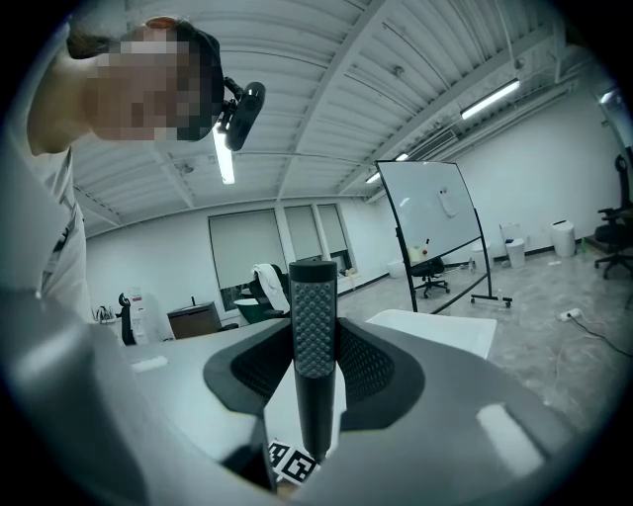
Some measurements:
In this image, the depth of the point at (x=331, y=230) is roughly 4173 mm.
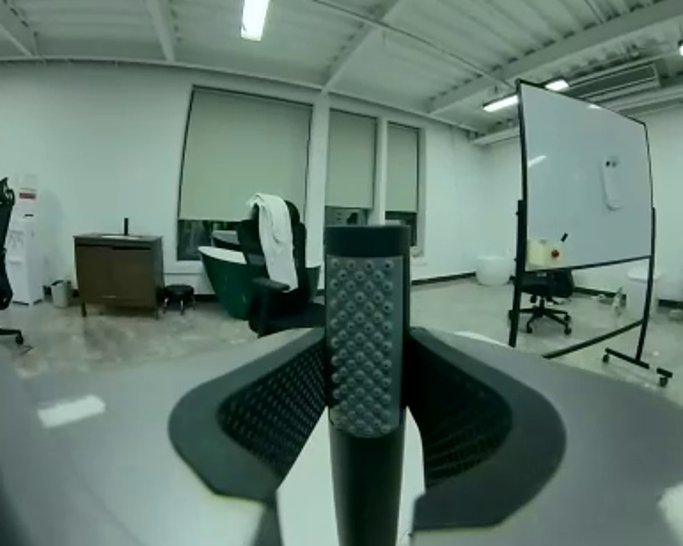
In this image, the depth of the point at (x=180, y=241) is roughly 3051 mm.
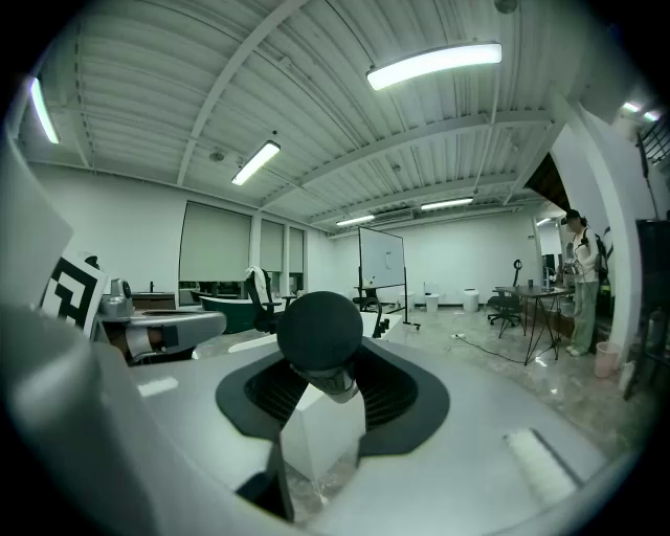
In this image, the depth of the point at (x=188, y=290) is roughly 2522 mm.
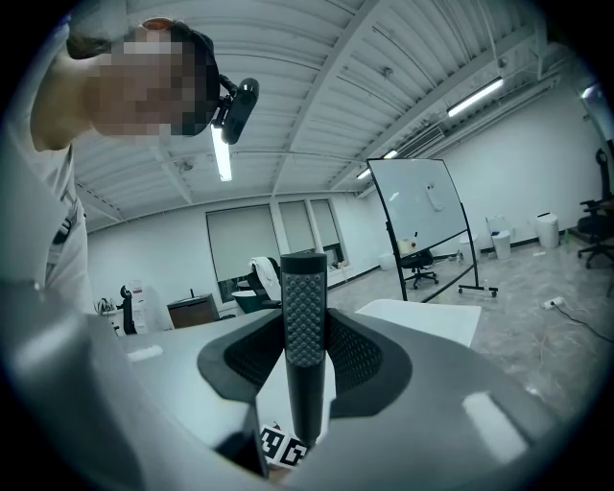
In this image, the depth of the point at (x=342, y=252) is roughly 4253 mm.
